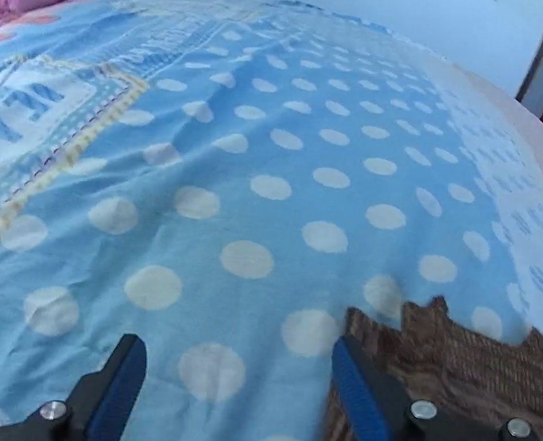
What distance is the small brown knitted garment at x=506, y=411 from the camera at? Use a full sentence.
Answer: As far as I can tell, the small brown knitted garment at x=506, y=411 is 157 mm from the camera.
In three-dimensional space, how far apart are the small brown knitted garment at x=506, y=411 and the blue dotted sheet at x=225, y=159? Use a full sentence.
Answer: A string stretched from the small brown knitted garment at x=506, y=411 to the blue dotted sheet at x=225, y=159 would measure 275 mm.
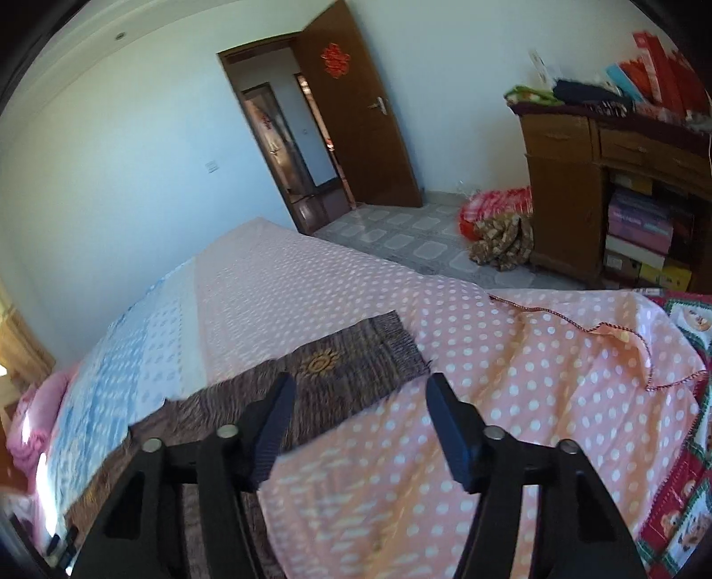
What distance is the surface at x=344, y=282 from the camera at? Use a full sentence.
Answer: As far as I can tell, the surface at x=344, y=282 is 498 mm from the camera.
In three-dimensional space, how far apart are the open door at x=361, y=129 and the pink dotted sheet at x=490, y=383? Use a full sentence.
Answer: A string stretched from the open door at x=361, y=129 to the pink dotted sheet at x=490, y=383 would measure 2465 mm.
